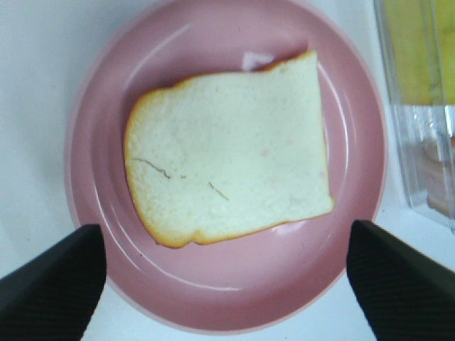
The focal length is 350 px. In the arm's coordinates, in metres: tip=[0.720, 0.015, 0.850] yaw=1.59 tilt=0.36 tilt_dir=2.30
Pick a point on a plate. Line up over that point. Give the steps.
Plate: at (244, 283)
Where the gripper would land: (180, 187)
Gap right in the picture ≈ 0.049 m
Gap up in the picture ≈ -0.076 m
Picture right, in the arm's axes = (cos(yaw), sin(yaw)) = (cos(1.59), sin(1.59)) = (-0.019, 1.000)
Picture up, in the arm's axes = (-sin(yaw), cos(yaw)) = (-1.000, -0.019)
Move = gap right × picture right + gap up × picture up = 0.049 × (-0.019, 1.000) + (-0.076) × (-1.000, -0.019) = (0.075, 0.050) m
Goal = tip + move = (0.720, 0.015) + (0.075, 0.050) = (0.795, 0.065) m
Length of the move = √(0.075² + 0.050²) = 0.090 m
Lined up before the move (within 0.02 m)? 0.090 ≥ 0.02, so no
